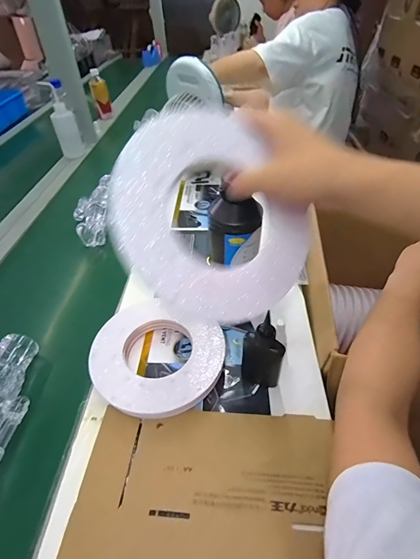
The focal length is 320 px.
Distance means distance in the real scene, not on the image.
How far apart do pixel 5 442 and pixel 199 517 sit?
0.817 feet

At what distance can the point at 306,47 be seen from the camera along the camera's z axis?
39.39 inches

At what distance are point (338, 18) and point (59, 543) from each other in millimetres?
1542

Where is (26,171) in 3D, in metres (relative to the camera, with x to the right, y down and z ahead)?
(-0.875, -0.516, 1.502)

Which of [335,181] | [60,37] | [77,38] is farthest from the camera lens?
[77,38]

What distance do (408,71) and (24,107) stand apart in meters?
2.29

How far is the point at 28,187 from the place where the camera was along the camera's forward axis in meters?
1.50

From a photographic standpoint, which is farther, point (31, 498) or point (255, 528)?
point (31, 498)

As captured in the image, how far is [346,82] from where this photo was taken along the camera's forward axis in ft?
3.69

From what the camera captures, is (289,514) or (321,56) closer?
(289,514)

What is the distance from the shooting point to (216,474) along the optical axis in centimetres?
37.2

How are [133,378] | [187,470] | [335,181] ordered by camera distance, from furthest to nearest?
[133,378] > [187,470] > [335,181]

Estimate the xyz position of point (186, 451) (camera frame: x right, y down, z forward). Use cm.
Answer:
(-2.9, 21.4, 39.1)

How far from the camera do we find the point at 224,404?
0.44 metres

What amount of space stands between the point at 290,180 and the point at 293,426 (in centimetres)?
31.0

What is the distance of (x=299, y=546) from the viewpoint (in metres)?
0.32

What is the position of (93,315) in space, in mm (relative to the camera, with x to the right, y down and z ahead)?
(-221, 68, 595)

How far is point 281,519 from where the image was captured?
0.34 meters

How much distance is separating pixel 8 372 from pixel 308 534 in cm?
42.6

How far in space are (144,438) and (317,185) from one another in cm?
36.1

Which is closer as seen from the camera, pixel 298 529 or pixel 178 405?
pixel 298 529

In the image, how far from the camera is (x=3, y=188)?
1.40m

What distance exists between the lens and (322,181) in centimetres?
28.8
